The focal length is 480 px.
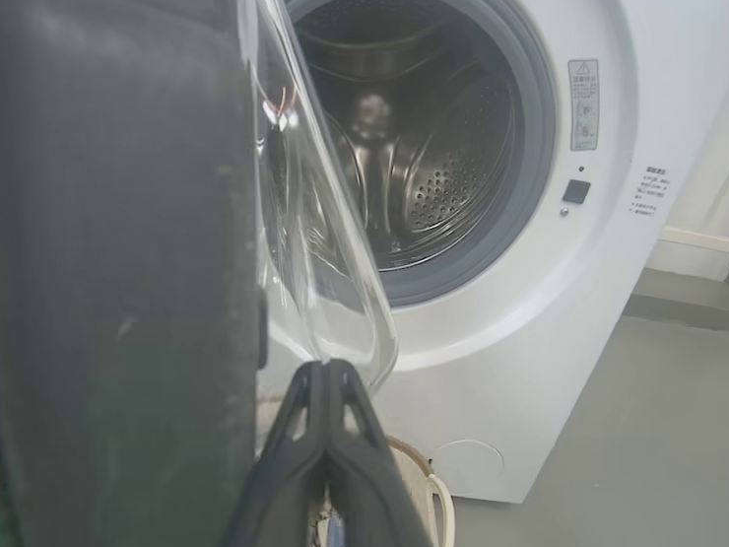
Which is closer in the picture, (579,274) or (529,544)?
(579,274)

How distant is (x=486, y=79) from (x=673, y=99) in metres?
0.163

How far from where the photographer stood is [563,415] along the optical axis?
60.4cm

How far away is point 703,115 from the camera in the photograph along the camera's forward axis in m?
0.451

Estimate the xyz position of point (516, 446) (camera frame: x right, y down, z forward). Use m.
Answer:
(0.192, 0.221, 0.628)

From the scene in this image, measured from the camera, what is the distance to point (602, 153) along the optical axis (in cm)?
48.0

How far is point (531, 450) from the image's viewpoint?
63.1 cm

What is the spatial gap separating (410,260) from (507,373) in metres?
0.176

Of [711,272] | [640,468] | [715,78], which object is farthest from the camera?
[711,272]

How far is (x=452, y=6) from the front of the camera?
42.0 cm

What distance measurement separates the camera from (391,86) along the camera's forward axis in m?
0.483

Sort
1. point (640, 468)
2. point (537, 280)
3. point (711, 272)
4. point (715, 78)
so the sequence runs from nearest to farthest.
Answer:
point (715, 78) → point (537, 280) → point (640, 468) → point (711, 272)

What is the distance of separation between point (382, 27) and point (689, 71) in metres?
0.268

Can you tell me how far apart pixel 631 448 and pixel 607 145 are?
0.632m

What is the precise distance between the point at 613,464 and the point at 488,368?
1.409 ft

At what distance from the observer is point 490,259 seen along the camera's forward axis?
0.530 metres

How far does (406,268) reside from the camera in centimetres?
54.8

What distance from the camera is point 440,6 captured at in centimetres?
42.4

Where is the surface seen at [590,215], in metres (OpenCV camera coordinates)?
(0.226, -0.058, 0.508)

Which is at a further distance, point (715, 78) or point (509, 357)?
point (509, 357)

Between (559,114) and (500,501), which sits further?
(500,501)

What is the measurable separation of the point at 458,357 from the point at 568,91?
0.293m

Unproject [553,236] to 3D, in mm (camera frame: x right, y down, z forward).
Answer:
(193, -38, 520)
